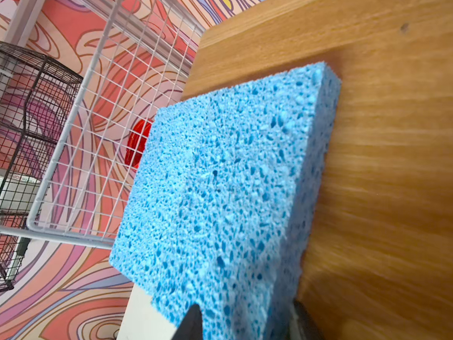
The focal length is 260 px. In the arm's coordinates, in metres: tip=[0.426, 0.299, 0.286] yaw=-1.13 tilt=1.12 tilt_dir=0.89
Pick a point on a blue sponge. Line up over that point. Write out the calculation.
Blue sponge: pixel (210, 244)
Where the gripper would land: (241, 316)
Gap right in the picture ≈ -0.019 m
Gap up in the picture ≈ 0.028 m
Picture right, in the arm's axes = (cos(yaw), sin(yaw)) = (cos(-1.13), sin(-1.13)) = (0.427, -0.904)
Picture up, in the arm's axes = (-sin(yaw), cos(yaw)) = (0.904, 0.427)
Move = gap right × picture right + gap up × picture up = -0.019 × (0.427, -0.904) + 0.028 × (0.904, 0.427) = (0.017, 0.029) m
Goal = tip + move = (0.426, 0.299) + (0.017, 0.029) = (0.443, 0.328) m
Length of the move = √(0.017² + 0.029²) = 0.034 m
Lined up before the move (within 0.02 m)? 0.034 ≥ 0.02, so no
